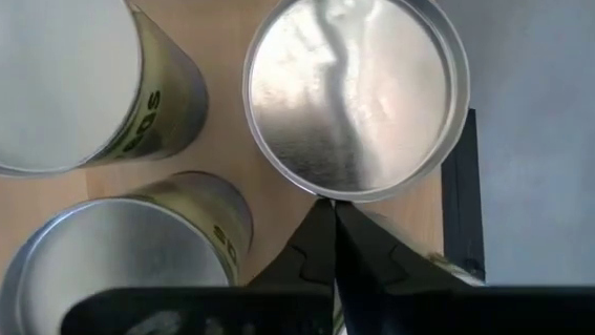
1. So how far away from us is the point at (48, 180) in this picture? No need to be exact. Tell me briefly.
Along the camera's viewing axis, the point at (48, 180) is 0.33 m out.
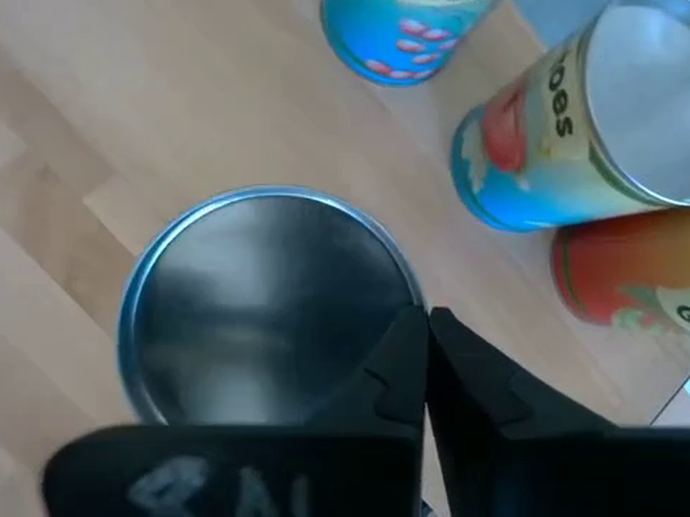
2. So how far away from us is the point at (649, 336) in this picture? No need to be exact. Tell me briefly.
Along the camera's viewing axis, the point at (649, 336) is 0.24 m out.
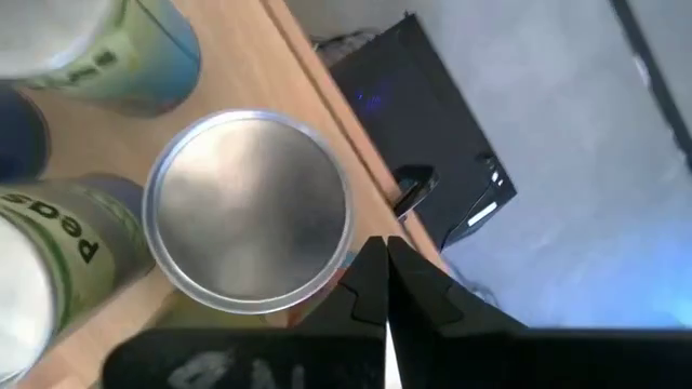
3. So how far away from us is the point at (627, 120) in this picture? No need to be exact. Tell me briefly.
Along the camera's viewing axis, the point at (627, 120) is 1.34 m out.
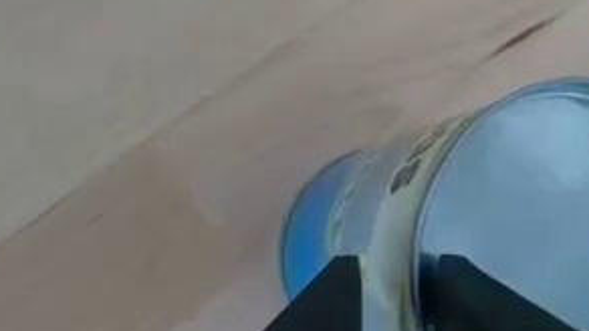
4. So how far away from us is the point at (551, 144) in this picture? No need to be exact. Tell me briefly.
Along the camera's viewing axis, the point at (551, 144) is 0.12 m out.
